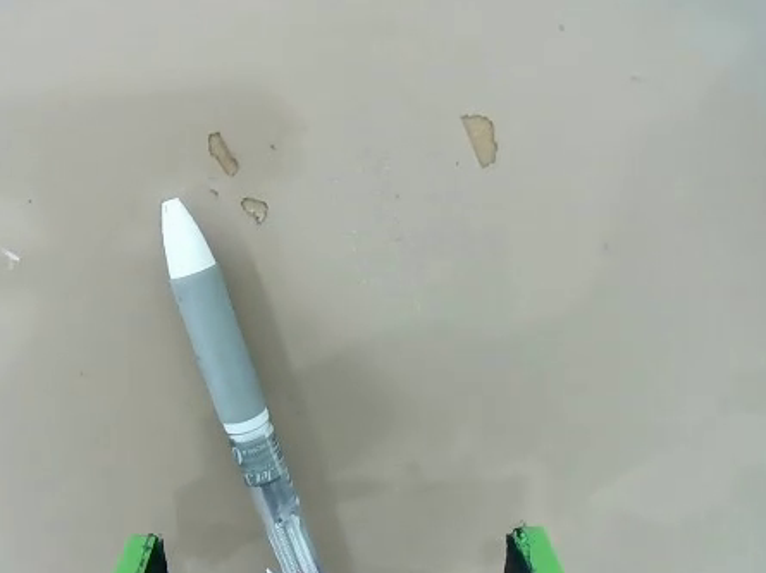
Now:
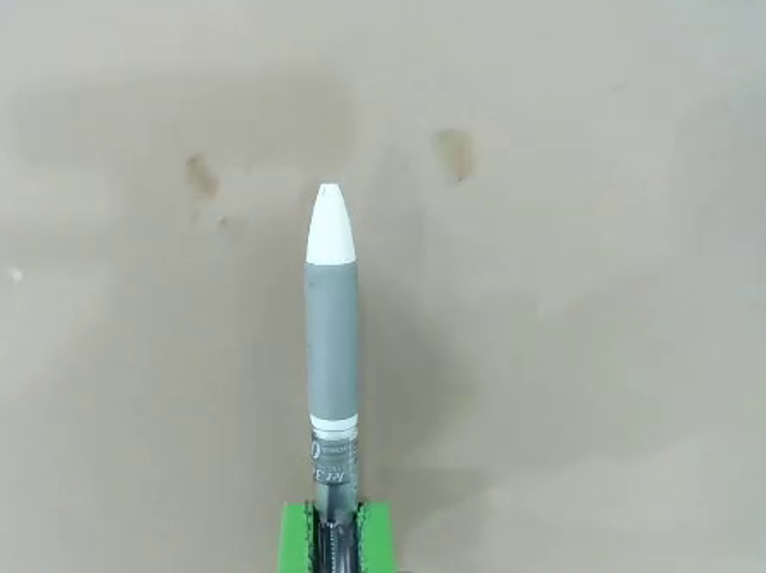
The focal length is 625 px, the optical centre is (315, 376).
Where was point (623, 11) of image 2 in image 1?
[647, 4]
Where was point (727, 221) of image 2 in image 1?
[738, 211]
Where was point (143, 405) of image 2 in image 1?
[152, 401]
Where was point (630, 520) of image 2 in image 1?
[645, 510]
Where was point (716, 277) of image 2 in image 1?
[728, 266]
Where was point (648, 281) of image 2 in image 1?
[667, 269]
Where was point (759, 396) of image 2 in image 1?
[764, 383]
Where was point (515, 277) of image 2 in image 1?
[544, 263]
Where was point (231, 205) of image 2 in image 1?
[258, 182]
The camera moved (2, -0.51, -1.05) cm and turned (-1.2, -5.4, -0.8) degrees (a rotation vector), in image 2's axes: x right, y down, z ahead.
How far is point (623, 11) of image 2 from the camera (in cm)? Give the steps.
Same point in image 1: (647, 4)
Lens distortion: too large to triangulate
Estimated depth ≈ 12.0 cm
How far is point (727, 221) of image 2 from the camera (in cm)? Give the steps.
Same point in image 1: (738, 211)
Lens distortion: too large to triangulate
Estimated depth ≈ 14.0 cm
